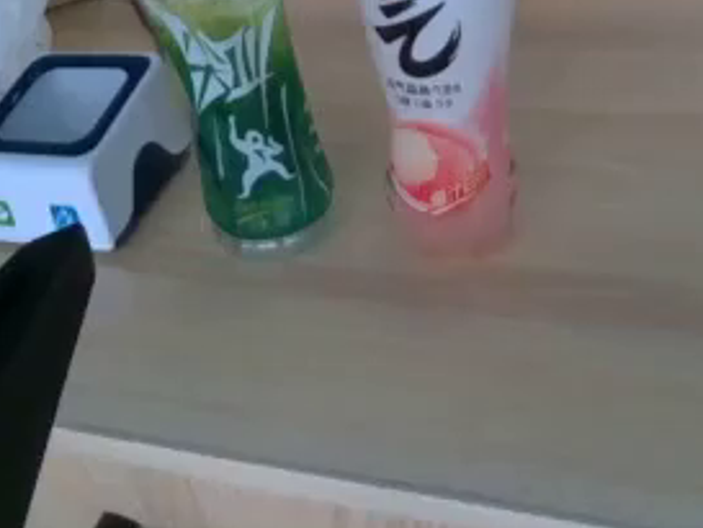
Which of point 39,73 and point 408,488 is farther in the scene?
point 39,73

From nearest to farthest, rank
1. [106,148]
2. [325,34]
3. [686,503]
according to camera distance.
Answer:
1. [686,503]
2. [106,148]
3. [325,34]

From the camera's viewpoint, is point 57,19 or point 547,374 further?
point 57,19

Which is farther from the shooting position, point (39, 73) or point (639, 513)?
point (39, 73)

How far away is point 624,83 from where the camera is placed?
21.09 inches

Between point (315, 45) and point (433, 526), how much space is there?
391 mm

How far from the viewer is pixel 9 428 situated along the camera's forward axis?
0.090m

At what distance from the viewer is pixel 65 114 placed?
1.623ft

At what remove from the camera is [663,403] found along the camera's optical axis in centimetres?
35.9

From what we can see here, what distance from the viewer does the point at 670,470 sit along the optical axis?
1.106ft

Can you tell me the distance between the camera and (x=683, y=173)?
464 millimetres

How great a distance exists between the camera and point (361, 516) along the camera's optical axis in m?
0.372

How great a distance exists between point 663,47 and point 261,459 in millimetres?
385

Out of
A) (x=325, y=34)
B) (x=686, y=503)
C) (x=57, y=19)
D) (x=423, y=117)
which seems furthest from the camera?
(x=57, y=19)

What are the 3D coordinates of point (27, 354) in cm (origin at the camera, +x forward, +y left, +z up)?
(9.6, 3.7, -1.0)

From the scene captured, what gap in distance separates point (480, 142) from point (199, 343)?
0.171 m

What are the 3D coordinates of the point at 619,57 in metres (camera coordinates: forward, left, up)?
(0.556, -0.177, 0.136)

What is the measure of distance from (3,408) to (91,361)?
356 mm

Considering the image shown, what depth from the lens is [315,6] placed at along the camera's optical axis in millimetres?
678

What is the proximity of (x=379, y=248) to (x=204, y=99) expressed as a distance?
0.124 metres

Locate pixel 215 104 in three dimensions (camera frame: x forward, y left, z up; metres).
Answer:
(0.398, 0.064, 0.075)

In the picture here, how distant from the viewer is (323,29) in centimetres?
65.0

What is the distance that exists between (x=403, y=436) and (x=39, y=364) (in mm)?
282
